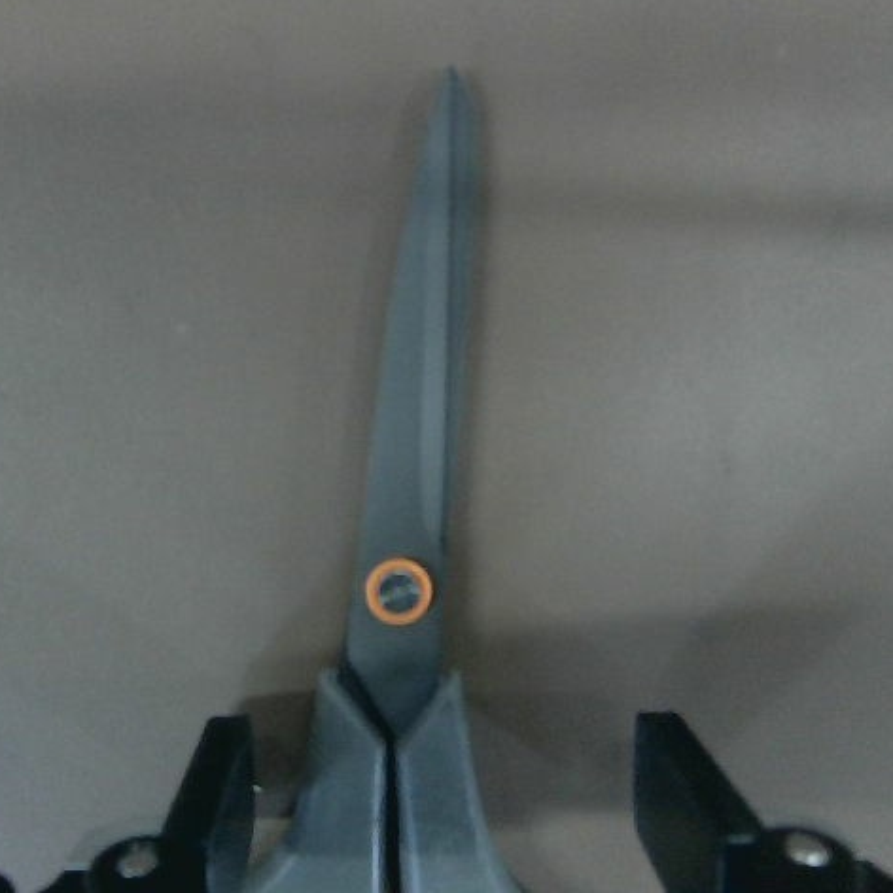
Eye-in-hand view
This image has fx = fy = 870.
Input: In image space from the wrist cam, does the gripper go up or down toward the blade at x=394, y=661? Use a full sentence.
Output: To line up on the blade at x=394, y=661, the camera view shows the gripper should go up.
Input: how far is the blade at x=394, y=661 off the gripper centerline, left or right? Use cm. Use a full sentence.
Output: With respect to the gripper tips, the lateral displacement of the blade at x=394, y=661 is 0.9 cm left.
